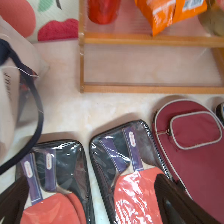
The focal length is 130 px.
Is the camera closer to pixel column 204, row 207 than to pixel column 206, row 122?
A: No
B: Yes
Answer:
B
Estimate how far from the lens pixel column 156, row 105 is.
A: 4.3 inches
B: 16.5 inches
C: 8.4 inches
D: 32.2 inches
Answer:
B
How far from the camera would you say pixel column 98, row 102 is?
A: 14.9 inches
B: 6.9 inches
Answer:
A
